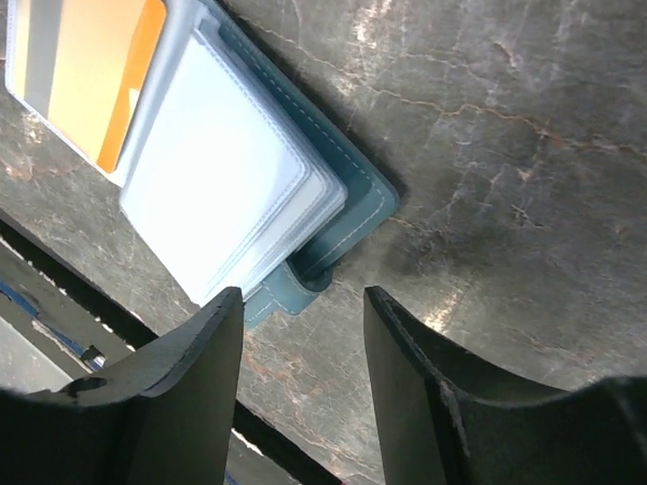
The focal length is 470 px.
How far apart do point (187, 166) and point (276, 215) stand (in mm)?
39

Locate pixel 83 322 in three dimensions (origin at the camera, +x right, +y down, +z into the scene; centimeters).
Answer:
(-16.5, 5.5, 31.3)

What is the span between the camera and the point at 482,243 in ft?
0.43

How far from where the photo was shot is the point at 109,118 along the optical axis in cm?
16.8

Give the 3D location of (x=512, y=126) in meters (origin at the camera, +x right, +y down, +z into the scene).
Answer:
(0.045, -0.028, 0.113)

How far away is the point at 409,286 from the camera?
154mm

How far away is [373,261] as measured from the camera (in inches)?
6.14

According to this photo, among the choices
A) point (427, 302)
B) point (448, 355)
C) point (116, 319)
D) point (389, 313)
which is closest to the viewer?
point (448, 355)

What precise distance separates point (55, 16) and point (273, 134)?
0.10m

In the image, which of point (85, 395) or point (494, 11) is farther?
point (494, 11)

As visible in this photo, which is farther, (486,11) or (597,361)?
(597,361)

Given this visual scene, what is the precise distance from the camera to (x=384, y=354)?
109 mm

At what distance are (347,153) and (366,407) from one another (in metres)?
0.12

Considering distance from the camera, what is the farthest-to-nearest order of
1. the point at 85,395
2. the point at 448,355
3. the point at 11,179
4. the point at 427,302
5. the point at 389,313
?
the point at 11,179, the point at 427,302, the point at 389,313, the point at 448,355, the point at 85,395

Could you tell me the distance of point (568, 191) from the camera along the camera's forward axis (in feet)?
0.37

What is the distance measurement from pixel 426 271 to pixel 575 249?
4.2 centimetres

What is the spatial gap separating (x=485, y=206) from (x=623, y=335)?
0.05m

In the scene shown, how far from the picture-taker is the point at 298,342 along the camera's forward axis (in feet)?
0.66

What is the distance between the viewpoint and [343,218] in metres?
0.14

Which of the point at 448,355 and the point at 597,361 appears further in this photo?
the point at 597,361

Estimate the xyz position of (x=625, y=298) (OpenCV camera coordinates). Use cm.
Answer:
(7.7, 1.4, 12.1)

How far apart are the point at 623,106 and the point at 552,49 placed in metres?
0.02

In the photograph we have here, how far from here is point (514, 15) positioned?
101mm
